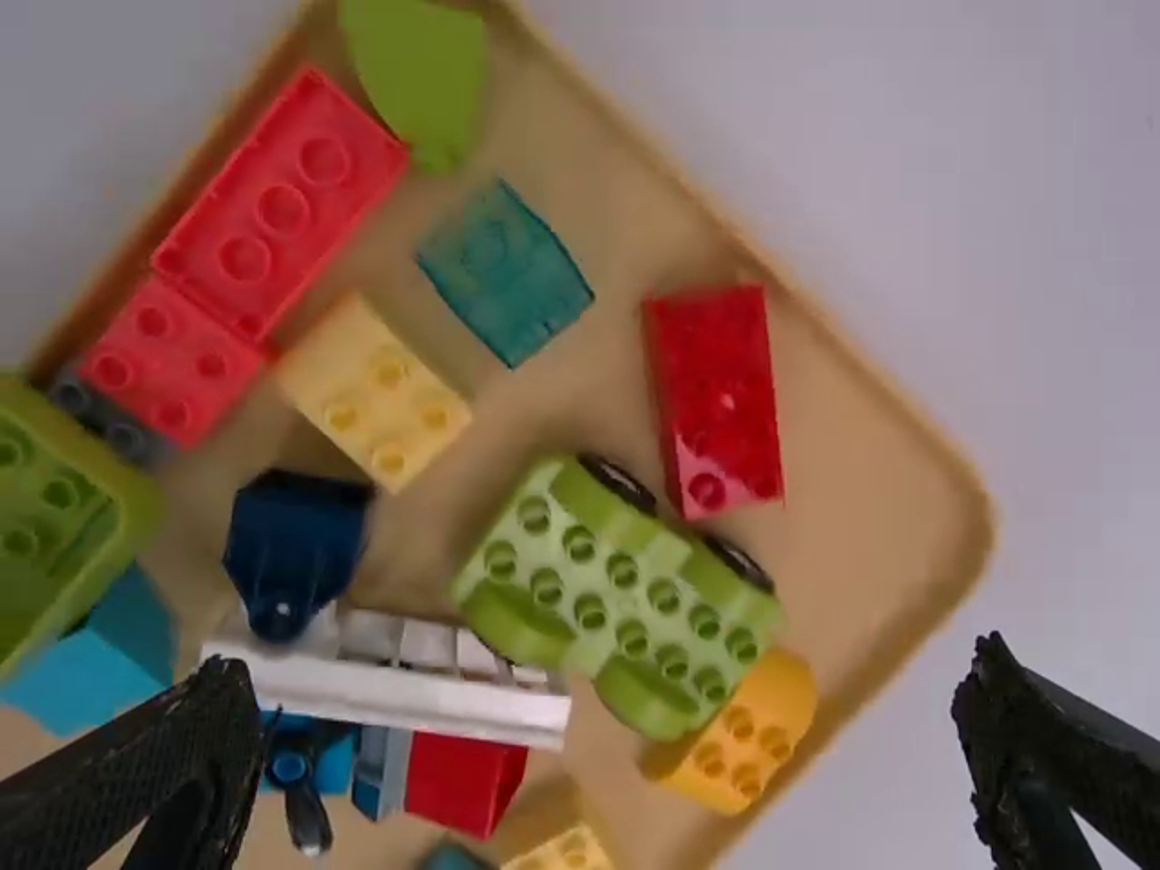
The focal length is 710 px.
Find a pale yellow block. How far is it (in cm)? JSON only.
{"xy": [376, 392], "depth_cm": 18.8}
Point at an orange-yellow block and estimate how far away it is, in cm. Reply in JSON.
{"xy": [742, 734], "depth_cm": 23.3}
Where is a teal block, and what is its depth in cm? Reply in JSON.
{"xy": [504, 272], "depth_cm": 18.8}
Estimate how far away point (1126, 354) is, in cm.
24.8
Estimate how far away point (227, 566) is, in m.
0.179
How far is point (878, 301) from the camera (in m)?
0.228
